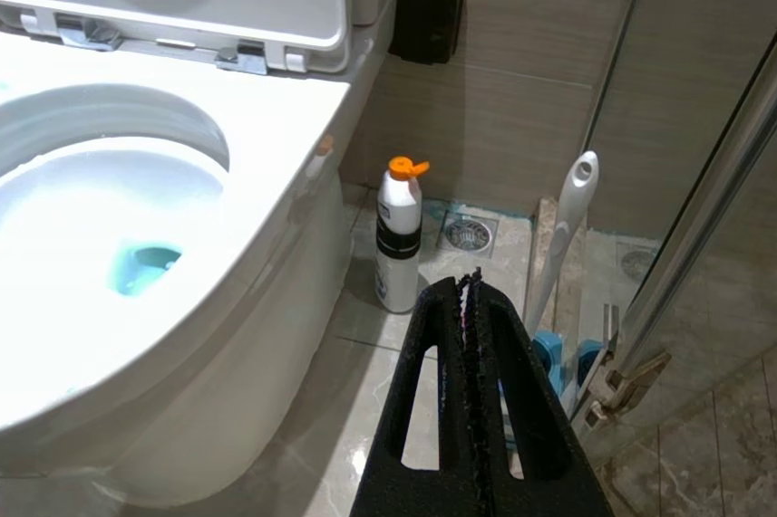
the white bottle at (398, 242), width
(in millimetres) 64 millimetres
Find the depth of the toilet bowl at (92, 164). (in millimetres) 647 millimetres
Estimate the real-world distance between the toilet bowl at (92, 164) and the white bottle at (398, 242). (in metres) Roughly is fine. 0.39 metres
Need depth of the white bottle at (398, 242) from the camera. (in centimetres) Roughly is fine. 82 centimetres
